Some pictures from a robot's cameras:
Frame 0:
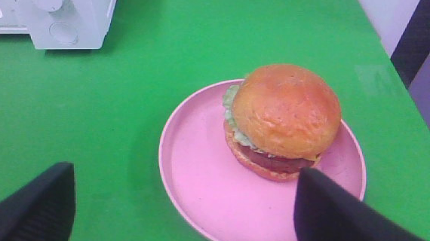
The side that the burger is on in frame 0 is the right.
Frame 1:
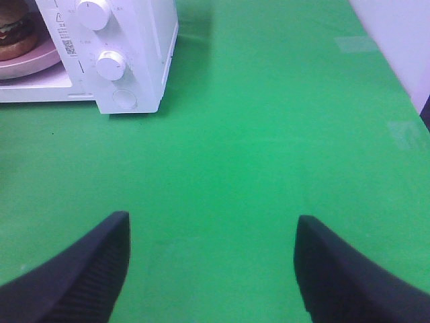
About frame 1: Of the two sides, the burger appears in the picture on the left.
